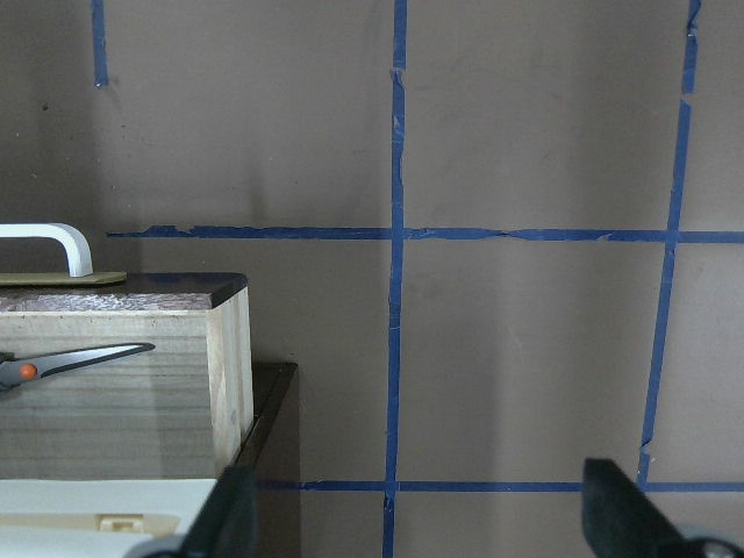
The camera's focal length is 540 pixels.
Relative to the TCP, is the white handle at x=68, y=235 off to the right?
No.
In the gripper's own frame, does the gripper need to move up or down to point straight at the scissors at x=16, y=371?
Move down.
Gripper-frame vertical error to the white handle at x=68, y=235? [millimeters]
Shift 65 millimeters up.
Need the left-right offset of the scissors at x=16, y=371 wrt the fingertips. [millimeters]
That's 240 millimeters left.
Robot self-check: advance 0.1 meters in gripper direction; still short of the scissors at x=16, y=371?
Yes.
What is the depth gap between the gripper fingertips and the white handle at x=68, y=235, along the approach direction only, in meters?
Estimated 0.196 meters.
